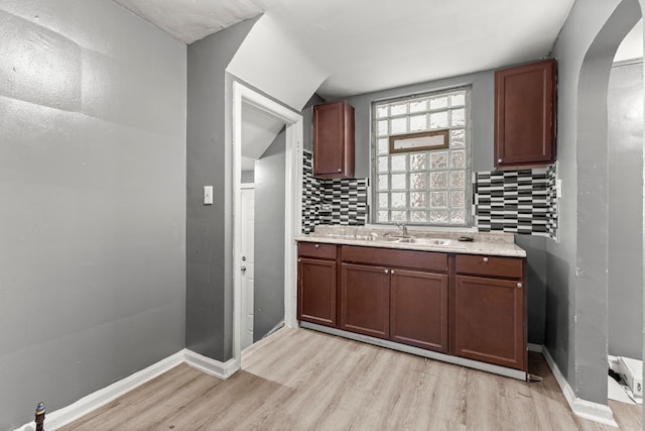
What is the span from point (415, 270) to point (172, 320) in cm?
192

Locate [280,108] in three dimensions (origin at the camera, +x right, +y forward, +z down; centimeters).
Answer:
(-38, 262, -98)

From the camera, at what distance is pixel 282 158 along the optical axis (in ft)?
9.86

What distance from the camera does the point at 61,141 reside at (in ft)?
5.04

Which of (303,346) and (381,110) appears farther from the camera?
(381,110)

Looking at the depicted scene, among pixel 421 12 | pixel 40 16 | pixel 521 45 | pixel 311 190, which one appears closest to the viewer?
pixel 40 16

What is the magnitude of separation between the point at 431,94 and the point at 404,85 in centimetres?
29

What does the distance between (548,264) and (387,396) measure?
5.55ft

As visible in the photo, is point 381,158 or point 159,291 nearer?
point 159,291

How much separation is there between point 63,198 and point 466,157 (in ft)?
10.2

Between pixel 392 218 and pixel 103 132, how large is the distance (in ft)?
8.53

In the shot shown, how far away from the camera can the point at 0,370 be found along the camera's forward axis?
1.34 meters

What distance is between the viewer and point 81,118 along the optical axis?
5.29ft

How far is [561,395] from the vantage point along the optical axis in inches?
71.3

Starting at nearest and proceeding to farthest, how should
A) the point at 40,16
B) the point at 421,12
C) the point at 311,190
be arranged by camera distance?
the point at 40,16 < the point at 421,12 < the point at 311,190

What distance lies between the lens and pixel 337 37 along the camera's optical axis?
219 centimetres

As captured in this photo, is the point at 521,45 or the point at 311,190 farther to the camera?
the point at 311,190

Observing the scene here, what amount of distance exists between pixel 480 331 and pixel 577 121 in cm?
150

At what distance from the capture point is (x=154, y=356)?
2.02m

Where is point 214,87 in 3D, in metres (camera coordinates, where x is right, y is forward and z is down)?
(-0.80, 2.10, -0.94)

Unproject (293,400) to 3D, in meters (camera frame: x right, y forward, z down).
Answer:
(-0.18, 1.76, 1.14)

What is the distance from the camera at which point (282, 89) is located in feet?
8.38

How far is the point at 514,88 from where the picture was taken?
221cm
